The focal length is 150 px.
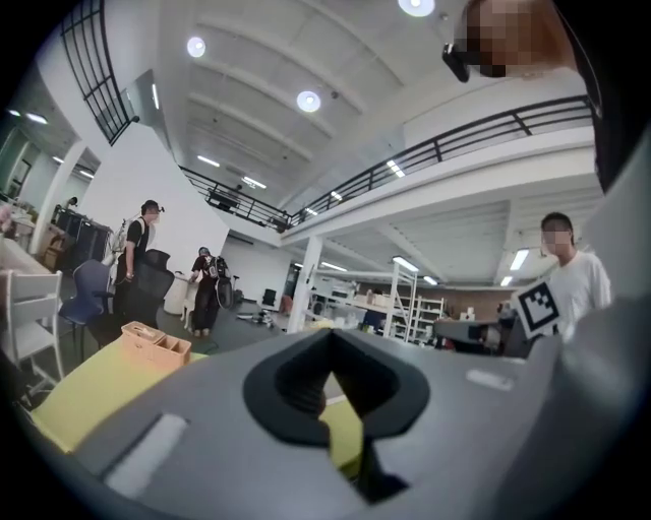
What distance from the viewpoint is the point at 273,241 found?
209.45 inches

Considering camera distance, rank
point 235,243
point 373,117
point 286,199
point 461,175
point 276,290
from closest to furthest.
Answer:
1. point 461,175
2. point 373,117
3. point 235,243
4. point 276,290
5. point 286,199

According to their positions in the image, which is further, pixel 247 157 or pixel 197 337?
pixel 247 157

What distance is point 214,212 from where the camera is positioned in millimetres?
2957

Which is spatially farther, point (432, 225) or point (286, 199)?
point (286, 199)

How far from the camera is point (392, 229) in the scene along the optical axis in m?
2.749

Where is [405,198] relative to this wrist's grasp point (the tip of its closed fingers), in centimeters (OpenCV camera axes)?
(102.3, -79.1, 172.5)

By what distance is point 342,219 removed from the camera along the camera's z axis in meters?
2.792

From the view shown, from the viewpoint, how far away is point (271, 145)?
532.6cm

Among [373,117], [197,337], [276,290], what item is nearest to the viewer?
[197,337]

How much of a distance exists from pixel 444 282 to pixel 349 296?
5554mm

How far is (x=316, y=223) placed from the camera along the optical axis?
11.401ft

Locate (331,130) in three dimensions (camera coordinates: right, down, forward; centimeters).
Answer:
(13.6, -436.4, 453.2)

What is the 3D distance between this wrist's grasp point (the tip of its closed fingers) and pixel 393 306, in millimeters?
1765

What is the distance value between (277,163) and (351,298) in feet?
22.261

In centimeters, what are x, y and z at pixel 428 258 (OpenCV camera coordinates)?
(291.8, 12.4, 394.5)

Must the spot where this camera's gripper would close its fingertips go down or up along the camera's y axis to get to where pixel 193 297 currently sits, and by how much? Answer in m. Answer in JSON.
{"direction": "down", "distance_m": 0.844}

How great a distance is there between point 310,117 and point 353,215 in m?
4.298

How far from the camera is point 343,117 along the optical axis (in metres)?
4.083

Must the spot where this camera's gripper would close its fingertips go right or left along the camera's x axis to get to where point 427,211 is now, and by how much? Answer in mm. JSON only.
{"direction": "right", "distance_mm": 1265}

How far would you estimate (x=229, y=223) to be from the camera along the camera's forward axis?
439.9 cm

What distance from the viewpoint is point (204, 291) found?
201.7cm

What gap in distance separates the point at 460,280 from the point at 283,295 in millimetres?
7697

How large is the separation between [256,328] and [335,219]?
295.6 centimetres

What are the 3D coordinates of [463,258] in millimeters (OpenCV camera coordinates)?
(3712, 118, 3381)

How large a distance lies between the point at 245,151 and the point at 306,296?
22.003 ft

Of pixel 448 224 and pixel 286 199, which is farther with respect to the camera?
pixel 286 199
